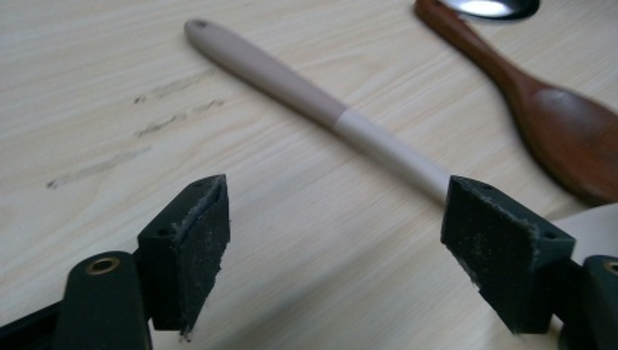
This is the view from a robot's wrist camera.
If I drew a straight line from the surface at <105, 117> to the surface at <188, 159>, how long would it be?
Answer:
5.5 cm
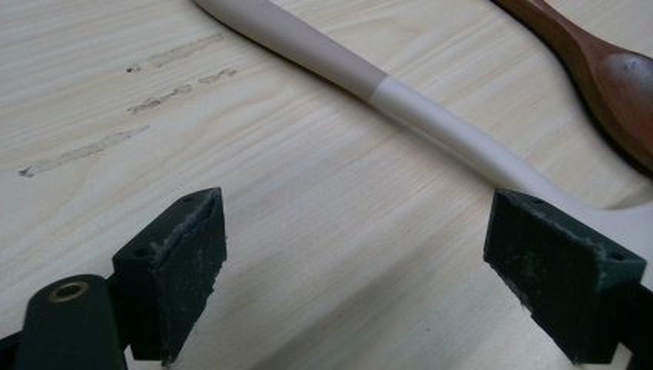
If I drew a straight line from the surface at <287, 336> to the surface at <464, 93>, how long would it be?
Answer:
14.7 cm
